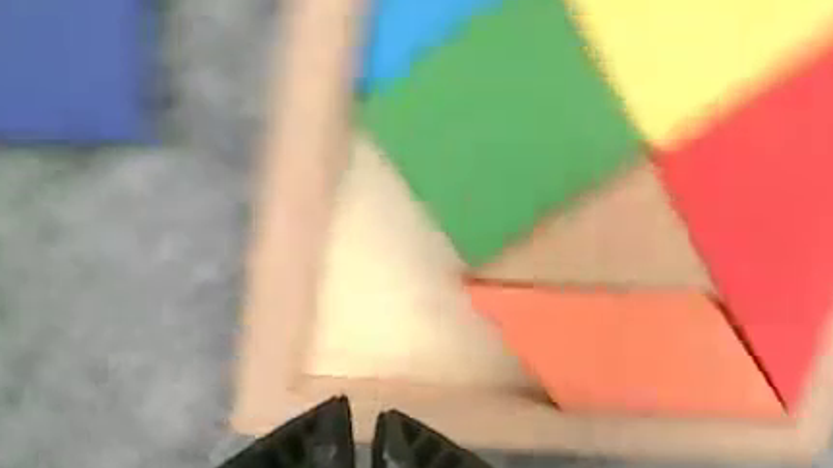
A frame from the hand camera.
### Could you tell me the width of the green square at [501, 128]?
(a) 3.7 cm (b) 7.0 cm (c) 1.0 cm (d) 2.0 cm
a

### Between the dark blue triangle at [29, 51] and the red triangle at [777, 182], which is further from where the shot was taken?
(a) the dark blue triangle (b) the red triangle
b

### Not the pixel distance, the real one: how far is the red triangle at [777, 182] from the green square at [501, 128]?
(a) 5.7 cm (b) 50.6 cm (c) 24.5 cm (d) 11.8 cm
a

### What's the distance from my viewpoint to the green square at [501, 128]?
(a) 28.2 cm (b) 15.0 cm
b

